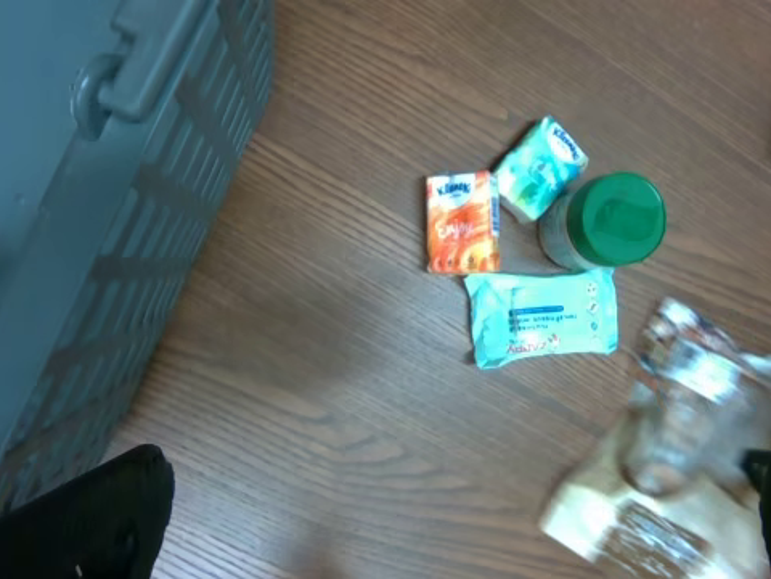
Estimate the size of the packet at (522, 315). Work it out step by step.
True span ≈ 12.2 cm
Edges: (473, 322), (615, 304)
Apparent span = √((615 − 473)² + (322 − 304)²) = 143 px
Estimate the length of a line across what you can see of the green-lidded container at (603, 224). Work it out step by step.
True span ≈ 5.7 cm
Edges: (594, 181), (611, 266)
Apparent span = √((611 − 594)² + (266 − 181)²) = 87 px
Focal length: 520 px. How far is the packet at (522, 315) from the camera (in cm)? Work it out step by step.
Distance = focal length × true span ÷ apparent span = 520 × 12.2 ÷ 143 = 44.4 cm
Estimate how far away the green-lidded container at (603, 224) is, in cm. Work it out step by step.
Distance = focal length × true span ÷ apparent span = 520 × 5.7 ÷ 87 = 34.1 cm
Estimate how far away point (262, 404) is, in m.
0.395
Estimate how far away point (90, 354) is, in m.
0.213
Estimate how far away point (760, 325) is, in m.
0.486
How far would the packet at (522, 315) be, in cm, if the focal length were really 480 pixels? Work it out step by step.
Distance = focal length × true span ÷ apparent span = 480 × 12.2 ÷ 143 = 41.0 cm
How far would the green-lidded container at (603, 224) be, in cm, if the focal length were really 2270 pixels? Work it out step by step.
Distance = focal length × true span ÷ apparent span = 2270 × 5.7 ÷ 87 = 148.7 cm
